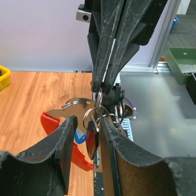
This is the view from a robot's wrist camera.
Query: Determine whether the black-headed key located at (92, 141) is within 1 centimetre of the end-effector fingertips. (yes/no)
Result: No.
